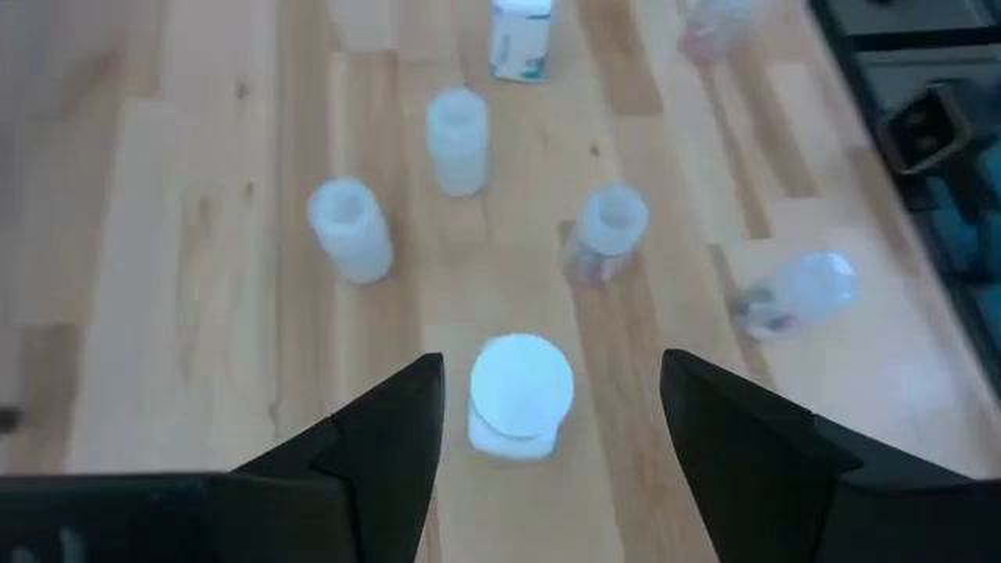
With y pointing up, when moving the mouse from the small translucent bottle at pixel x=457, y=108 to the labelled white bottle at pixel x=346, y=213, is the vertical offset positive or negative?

Negative

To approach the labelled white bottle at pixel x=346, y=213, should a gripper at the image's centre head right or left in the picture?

Left

